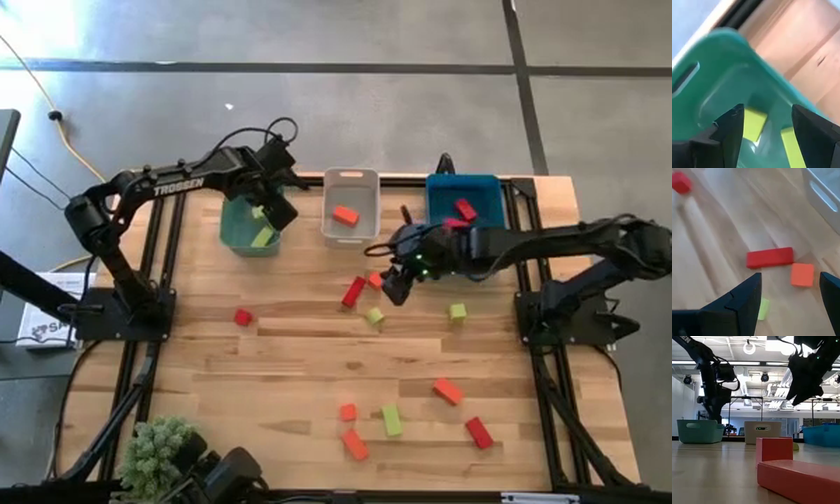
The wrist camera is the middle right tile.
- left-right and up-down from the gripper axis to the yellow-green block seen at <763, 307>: Left 0.032 m and down 0.100 m
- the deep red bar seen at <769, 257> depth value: 0.240 m
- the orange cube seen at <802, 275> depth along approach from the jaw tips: 0.087 m
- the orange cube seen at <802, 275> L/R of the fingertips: Right
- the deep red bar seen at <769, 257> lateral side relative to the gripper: Left
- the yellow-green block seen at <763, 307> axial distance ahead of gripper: 0.086 m
